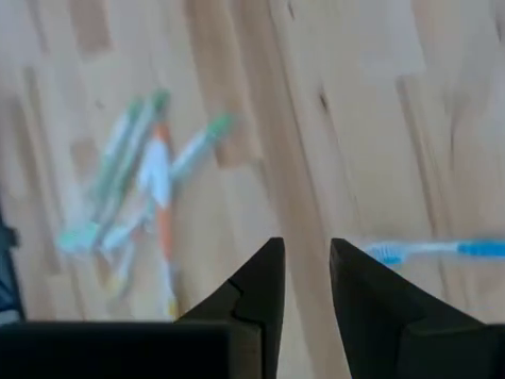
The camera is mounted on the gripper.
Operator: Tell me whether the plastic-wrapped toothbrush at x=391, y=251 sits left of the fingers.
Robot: no
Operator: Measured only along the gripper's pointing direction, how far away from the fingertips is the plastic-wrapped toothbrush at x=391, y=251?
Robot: Roughly 0.122 m.
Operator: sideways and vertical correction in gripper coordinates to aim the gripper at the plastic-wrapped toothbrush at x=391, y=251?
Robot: Right 0.074 m; down 0.072 m.
